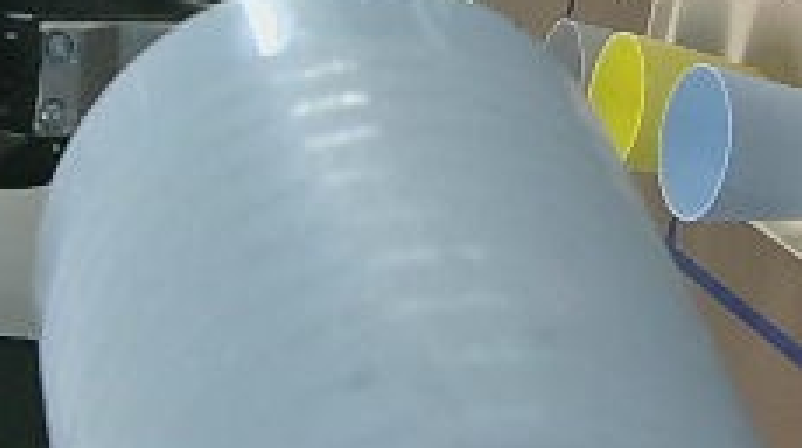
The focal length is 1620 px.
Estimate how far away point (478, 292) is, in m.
0.124
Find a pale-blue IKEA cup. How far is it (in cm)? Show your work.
Position in the image: (761, 148)
Endpoints: (768, 82), (768, 218)
Size in pixels = 218 - 82 = 136 px
Real size: about 6.4 cm
Distance from the camera = focal length * real size / size in pixels = 1620 * 6.4 / 136 = 76.2 cm
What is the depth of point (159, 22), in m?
0.280
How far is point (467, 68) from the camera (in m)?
0.156
